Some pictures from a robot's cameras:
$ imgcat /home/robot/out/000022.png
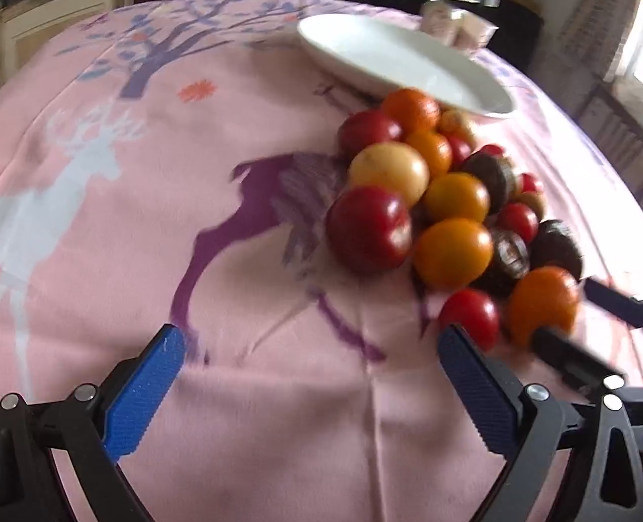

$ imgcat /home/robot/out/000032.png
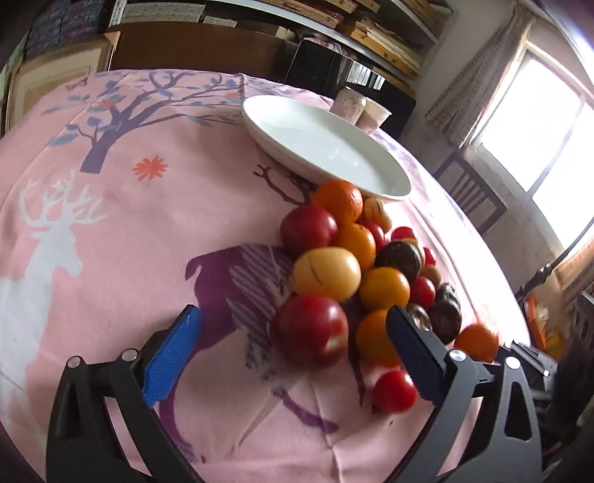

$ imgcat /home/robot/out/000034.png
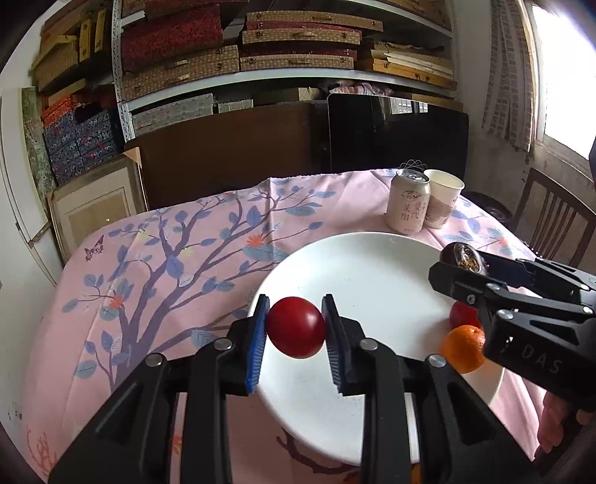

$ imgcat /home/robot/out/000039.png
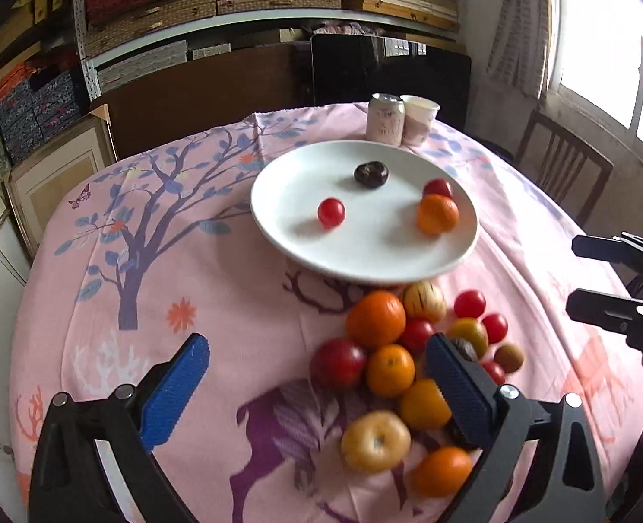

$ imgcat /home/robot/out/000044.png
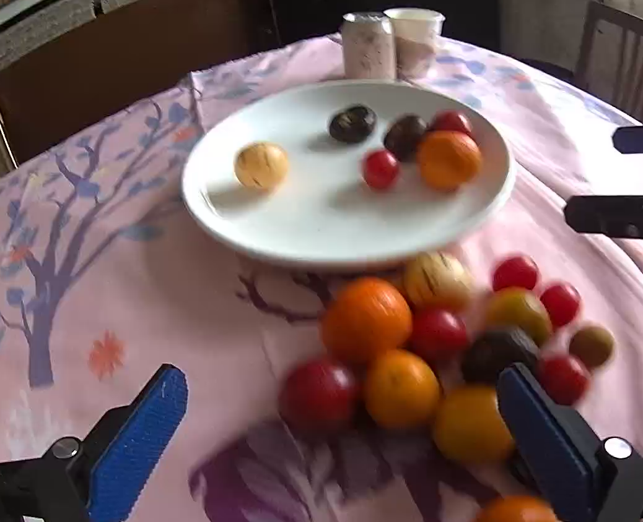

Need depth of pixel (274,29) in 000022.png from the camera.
Close to 331 millimeters.

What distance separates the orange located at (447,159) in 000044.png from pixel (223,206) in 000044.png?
That's roughly 167 millimeters.

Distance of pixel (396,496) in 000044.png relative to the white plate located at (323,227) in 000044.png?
Around 177 millimeters, point to point.

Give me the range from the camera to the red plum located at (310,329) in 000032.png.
It's 102 millimeters away.

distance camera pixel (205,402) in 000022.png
Roughly 107 millimeters from the viewpoint.

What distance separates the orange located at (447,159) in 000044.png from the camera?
Approximately 248 millimeters.

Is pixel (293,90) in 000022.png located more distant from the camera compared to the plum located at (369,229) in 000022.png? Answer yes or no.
yes

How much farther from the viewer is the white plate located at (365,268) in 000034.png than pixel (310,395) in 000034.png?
Looks like 112 millimeters.

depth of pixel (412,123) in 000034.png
Looks like 939 millimeters.

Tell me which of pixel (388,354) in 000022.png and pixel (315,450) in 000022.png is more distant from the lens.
pixel (388,354) in 000022.png

